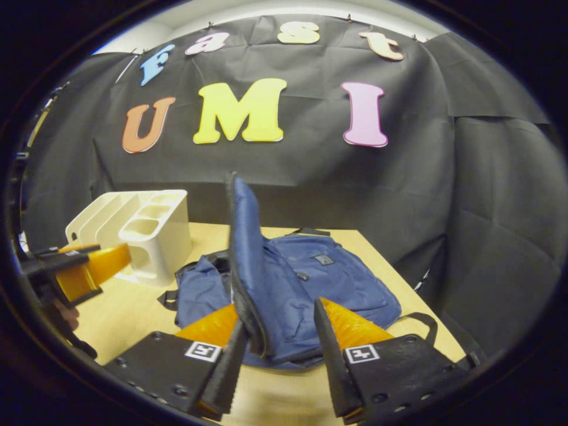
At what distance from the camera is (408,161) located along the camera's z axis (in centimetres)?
60.9

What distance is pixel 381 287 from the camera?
0.314m

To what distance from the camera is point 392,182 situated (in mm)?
647

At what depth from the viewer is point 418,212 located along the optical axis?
25.61 inches

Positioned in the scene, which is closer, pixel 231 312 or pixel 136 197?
pixel 231 312

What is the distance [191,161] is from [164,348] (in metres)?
0.767

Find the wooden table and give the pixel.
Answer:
(127,314)

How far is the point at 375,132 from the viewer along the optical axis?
1.925ft

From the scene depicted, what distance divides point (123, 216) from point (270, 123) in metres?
0.574

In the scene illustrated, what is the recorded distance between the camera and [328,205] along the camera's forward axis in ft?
2.328

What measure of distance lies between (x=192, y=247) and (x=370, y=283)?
49.8 centimetres

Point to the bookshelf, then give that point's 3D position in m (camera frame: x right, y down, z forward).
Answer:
(139, 231), at (-0.331, 0.037, 0.355)

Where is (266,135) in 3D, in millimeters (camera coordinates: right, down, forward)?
(-61, -315, 646)

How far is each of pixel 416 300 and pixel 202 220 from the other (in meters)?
0.799

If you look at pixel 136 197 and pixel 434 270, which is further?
pixel 434 270

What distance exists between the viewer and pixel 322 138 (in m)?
0.624

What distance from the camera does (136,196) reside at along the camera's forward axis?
1.420 ft

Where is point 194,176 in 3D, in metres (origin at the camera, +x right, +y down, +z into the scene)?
(-0.348, -0.169, 0.696)

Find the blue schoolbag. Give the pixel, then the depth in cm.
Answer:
(323, 277), 33.4 cm

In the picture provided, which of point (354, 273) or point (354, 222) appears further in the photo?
point (354, 222)
